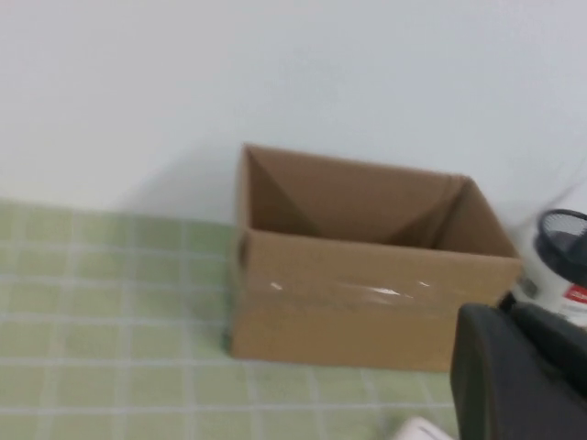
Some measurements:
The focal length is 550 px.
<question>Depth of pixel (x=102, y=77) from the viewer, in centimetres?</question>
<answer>46 centimeters</answer>
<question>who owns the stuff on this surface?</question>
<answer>Can't tell from the photo.</answer>
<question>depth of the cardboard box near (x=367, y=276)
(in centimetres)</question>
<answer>39 centimeters</answer>
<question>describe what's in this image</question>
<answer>An open, empty-looking cardboard box sits on a greenish tiled surface against a pale wall, with a dark blurry shape at the lower right and a white item with a black top at the right edge.</answer>
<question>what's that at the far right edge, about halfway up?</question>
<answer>It's a white object with a black, rounded top and some red on it, partly cut off by the frame.</answer>
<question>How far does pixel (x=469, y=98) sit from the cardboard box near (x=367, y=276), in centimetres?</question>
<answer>21 centimeters</answer>
